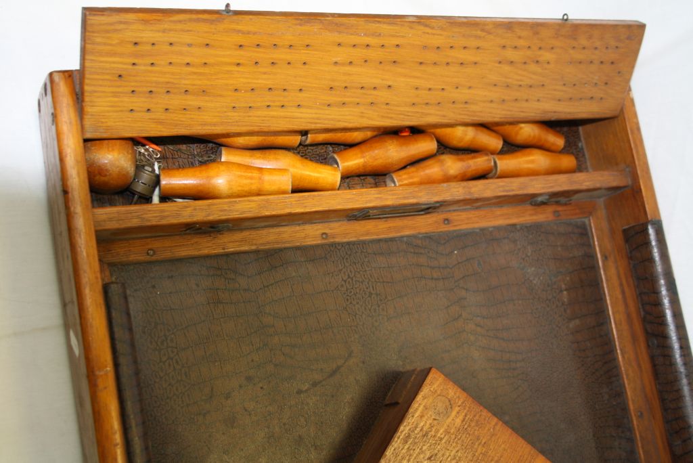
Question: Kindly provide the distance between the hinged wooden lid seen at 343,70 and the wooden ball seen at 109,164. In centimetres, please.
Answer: About 17.1 centimetres, straight-line.

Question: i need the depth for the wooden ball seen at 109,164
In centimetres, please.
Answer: Its depth is about 73.6 centimetres.

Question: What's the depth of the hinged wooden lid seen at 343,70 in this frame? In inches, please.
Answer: Close to 30.0 inches.

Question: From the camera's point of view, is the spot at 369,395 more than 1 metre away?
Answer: No.

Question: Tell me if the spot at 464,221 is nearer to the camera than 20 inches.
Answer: No.

